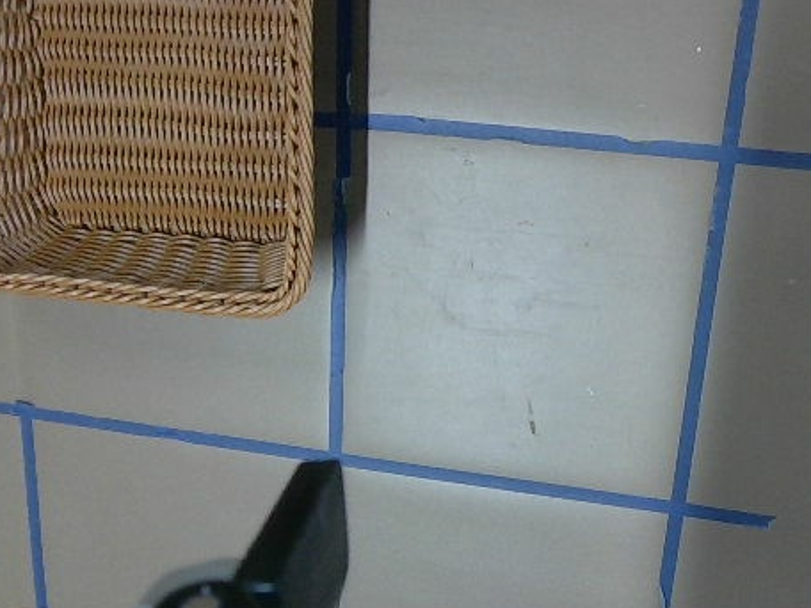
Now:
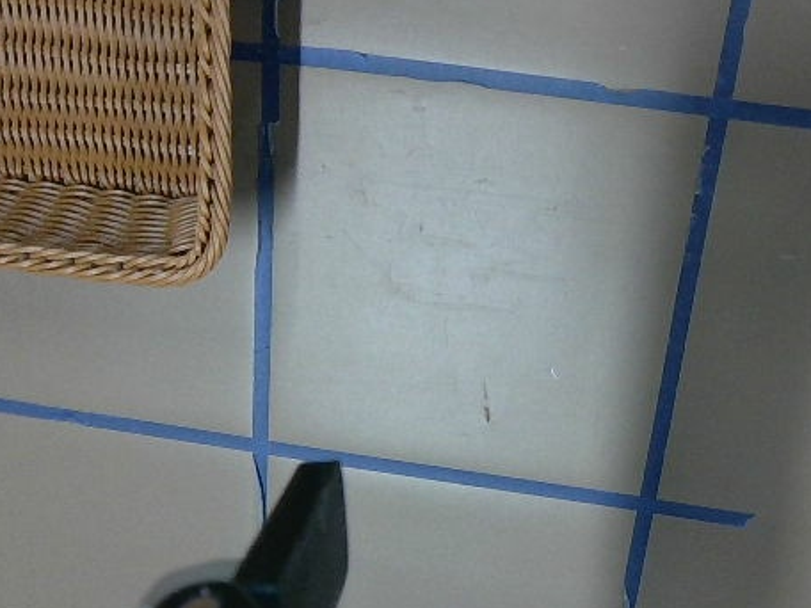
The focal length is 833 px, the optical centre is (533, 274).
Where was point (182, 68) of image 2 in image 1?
[271, 135]
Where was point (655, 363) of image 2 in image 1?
[680, 380]
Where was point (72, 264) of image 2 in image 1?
[182, 300]
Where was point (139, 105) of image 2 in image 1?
[235, 167]
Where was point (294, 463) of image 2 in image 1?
[364, 473]
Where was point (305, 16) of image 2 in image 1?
[372, 89]
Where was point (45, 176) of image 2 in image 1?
[156, 228]
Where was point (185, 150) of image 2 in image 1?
[273, 203]
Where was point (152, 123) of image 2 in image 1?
[245, 181]
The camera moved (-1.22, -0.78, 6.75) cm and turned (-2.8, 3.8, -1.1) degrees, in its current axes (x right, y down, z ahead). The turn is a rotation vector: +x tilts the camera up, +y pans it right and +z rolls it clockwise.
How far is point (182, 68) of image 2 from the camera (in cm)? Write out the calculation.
In image 1: (271, 135)
Lens distortion: small
Corrected for the turn = (271, 135) rotated by (2.8, -3.8, 1.1) degrees = (209, 83)
Disparity in x = 209 - 182 = 27 px
Pixels from centre = 209 - 533 = -324 px
Depth = (focal length * move right - pixels from centre * move ahead) / disparity = (833 * (-1.22) - (-324) * 6.75) / 27 = (-1016.26 - (-2187)) / 27 = 1170.74 / 27 = 43.4 cm
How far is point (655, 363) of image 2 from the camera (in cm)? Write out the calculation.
In image 1: (680, 380)
Lens distortion: small
Corrected for the turn = (680, 380) rotated by (2.8, -3.8, 1.1) degrees = (621, 340)
Disparity in x = 621 - 655 = -34 px
Pixels from centre = 621 - 533 = 88 px
Depth = (focal length * move right - pixels from centre * move ahead) / disparity = (833 * (-1.22) - 88 * 6.75) / (-34) = (-1016.26 - 594) / (-34) = -1610.26 / (-34) = 47.4 cm
